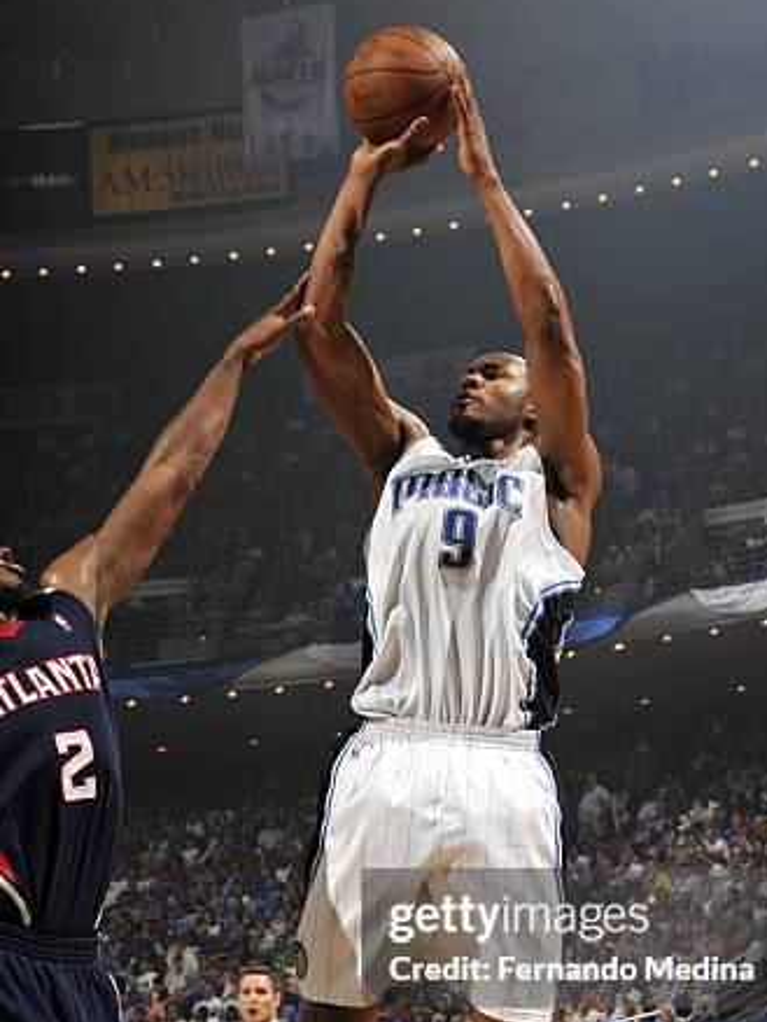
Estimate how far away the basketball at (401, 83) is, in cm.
478.5
